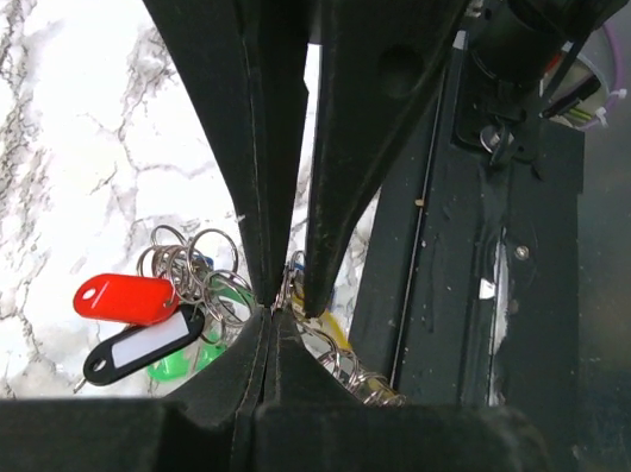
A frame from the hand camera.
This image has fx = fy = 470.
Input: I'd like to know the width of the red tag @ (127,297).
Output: Just about 0.8 in.
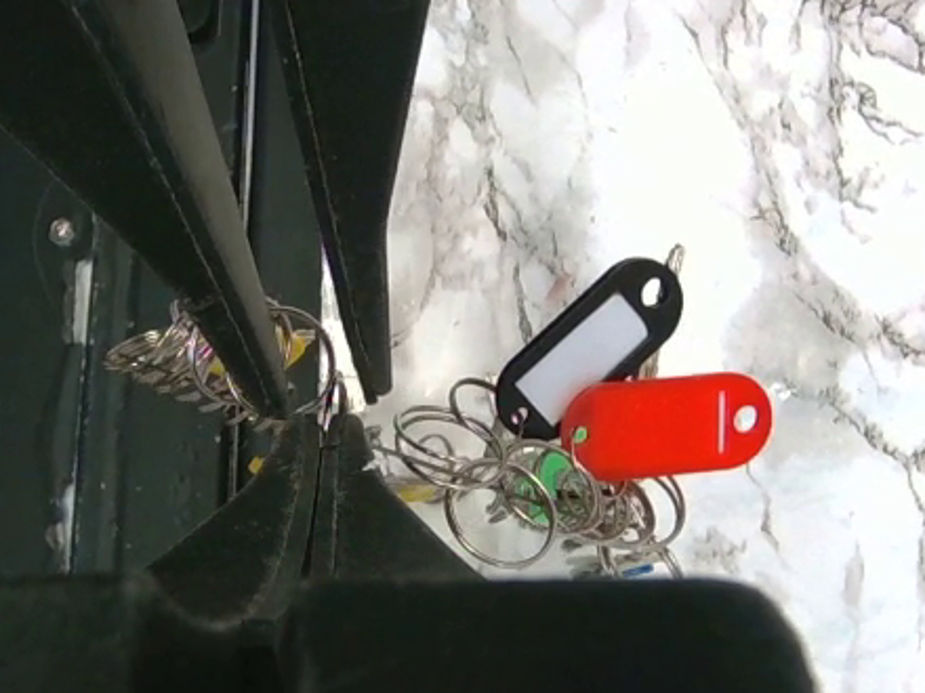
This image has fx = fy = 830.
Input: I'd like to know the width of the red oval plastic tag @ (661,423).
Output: Just about 0.8 in.
